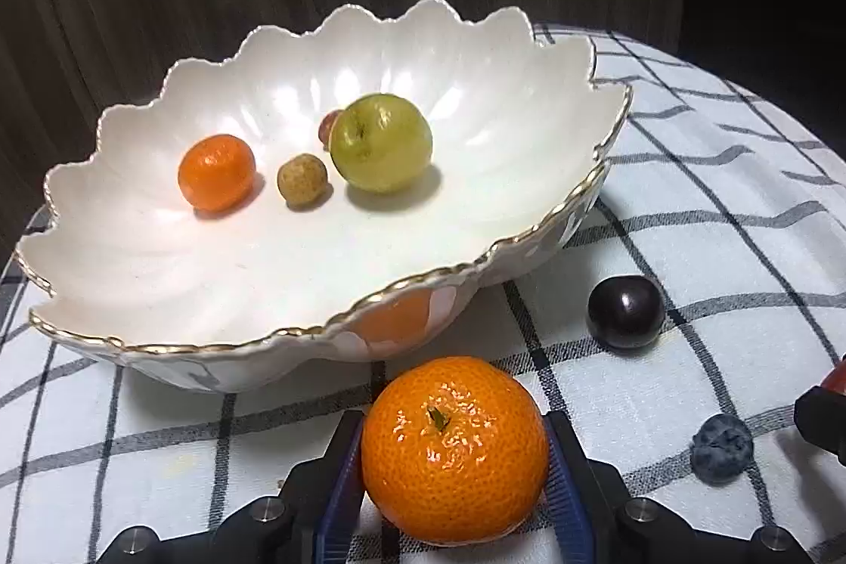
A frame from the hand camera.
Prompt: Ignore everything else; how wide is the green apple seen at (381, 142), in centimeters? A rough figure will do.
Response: 5 cm

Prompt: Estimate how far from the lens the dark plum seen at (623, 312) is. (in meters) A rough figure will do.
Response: 0.15 m

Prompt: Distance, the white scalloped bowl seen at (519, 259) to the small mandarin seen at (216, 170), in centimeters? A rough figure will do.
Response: 17 cm

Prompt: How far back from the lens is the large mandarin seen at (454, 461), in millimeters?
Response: 94 mm

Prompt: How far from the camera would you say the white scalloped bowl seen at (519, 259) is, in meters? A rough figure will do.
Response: 0.13 m

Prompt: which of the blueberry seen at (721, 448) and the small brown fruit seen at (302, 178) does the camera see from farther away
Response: the small brown fruit

